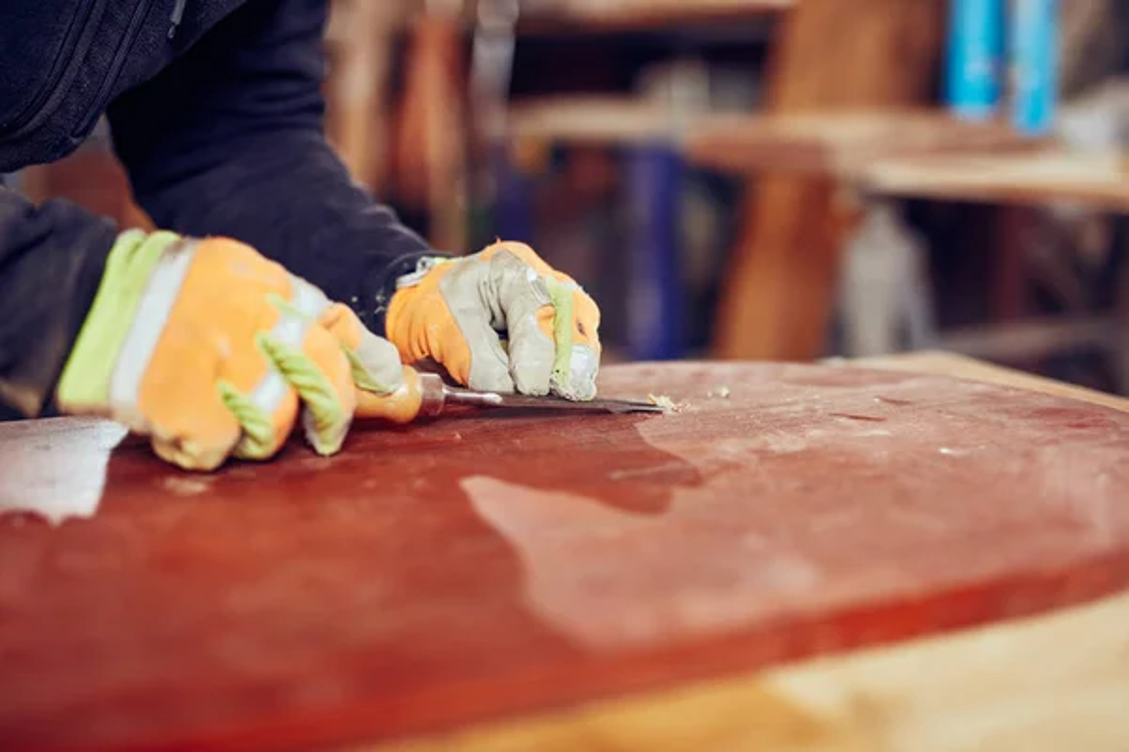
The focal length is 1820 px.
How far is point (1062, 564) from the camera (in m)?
0.890
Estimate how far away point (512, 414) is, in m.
1.183
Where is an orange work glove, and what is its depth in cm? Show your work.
Pixel: (219, 352)
Edge pixels: (83, 329), (399, 382)
Span in pixels = sqrt((399 - 83)^2 + (382 - 329)^2) = 320 px
Actual span: about 18.0 cm
Distance from the camera = focal length * actual span / span in pixels = 1820 * 18.0 / 320 = 102.4 cm
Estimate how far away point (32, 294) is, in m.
1.016
